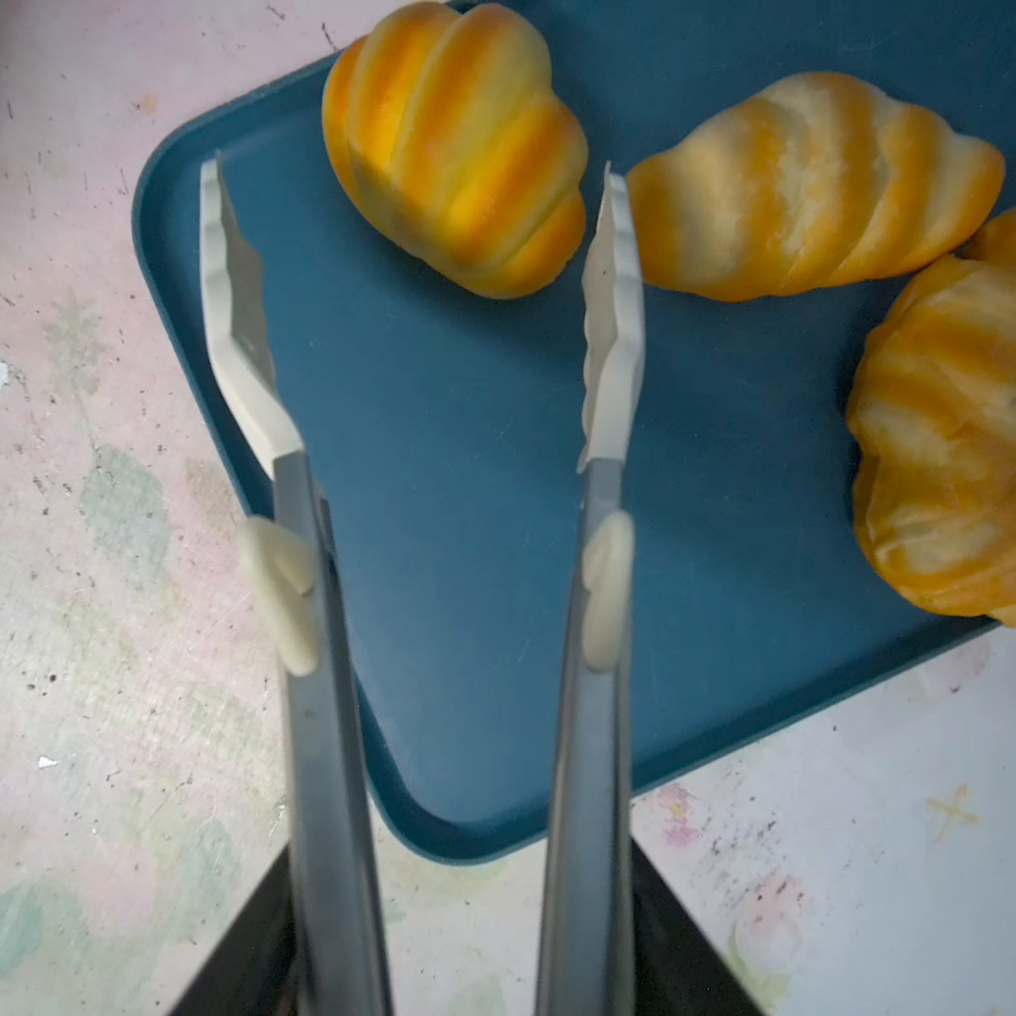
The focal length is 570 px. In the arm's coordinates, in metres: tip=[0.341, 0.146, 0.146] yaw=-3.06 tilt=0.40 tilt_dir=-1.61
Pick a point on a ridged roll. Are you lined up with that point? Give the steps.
Ridged roll: at (455, 149)
Going straight down, the gripper lands at: (427, 647)
Gap right in the image ≈ 0.008 m
Gap up in the image ≈ 0.145 m
Image right, in the arm's axes = (cos(yaw), sin(yaw)) = (cos(-3.06), sin(-3.06)) = (-0.997, -0.082)
Image up, in the arm's axes = (-sin(yaw), cos(yaw)) = (0.082, -0.997)
Move = gap right × image right + gap up × image up = 0.008 × (-0.997, -0.082) + 0.145 × (0.082, -0.997) = (0.004, -0.145) m
Target = tip + move = (0.341, 0.146) + (0.004, -0.145) = (0.345, 0.001) m
Length of the move = √(0.004² + (-0.145)²) = 0.145 m
Lined up (within 0.02 m)? 0.145 ≥ 0.02, so no
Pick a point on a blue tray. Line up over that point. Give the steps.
Blue tray: at (461, 527)
Going straight down, the gripper lands at: (427, 647)
Gap right in the image ≈ 0.014 m
Gap up in the image ≈ 0.044 m
Image right, in the arm's axes = (cos(yaw), sin(yaw)) = (cos(-3.06), sin(-3.06)) = (-0.997, -0.082)
Image up, in the arm's axes = (-sin(yaw), cos(yaw)) = (0.082, -0.997)
Move = gap right × image right + gap up × image up = 0.014 × (-0.997, -0.082) + 0.044 × (0.082, -0.997) = (-0.010, -0.045) m
Target = tip + move = (0.341, 0.146) + (-0.010, -0.045) = (0.331, 0.101) m
Length of the move = √((-0.010)² + (-0.045)²) = 0.046 m
Lined up before the move (within 0.02 m)? 0.046 ≥ 0.02, so no
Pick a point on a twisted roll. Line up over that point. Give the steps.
Twisted roll: at (812, 184)
Going straight down, the gripper lands at: (427, 647)
Gap right in the image ≈ 0.118 m
Gap up in the image ≈ 0.145 m
Image right, in the arm's axes = (cos(yaw), sin(yaw)) = (cos(-3.06), sin(-3.06)) = (-0.997, -0.082)
Image up, in the arm's axes = (-sin(yaw), cos(yaw)) = (0.082, -0.997)
Move = gap right × image right + gap up × image up = 0.118 × (-0.997, -0.082) + 0.145 × (0.082, -0.997) = (-0.106, -0.154) m
Target = tip + move = (0.341, 0.146) + (-0.106, -0.154) = (0.235, -0.008) m
Length of the move = √((-0.106)² + (-0.154)²) = 0.187 m
Lined up before the move (within 0.02 m)? 0.187 ≥ 0.02, so no
